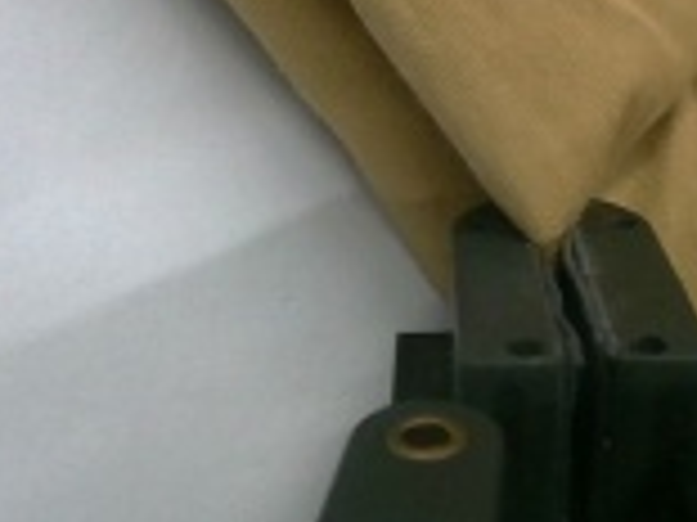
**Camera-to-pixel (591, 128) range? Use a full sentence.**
Along the camera's viewing axis, pixel (591, 128) is 9.4 centimeters out.

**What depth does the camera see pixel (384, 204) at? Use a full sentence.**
Measured from the camera, pixel (384, 204) is 9.9 centimeters away.

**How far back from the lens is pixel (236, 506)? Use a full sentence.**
The distance from the camera to pixel (236, 506) is 10.0 centimeters.

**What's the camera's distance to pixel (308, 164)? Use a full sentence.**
The estimated depth of pixel (308, 164) from the camera is 10.9 centimeters.

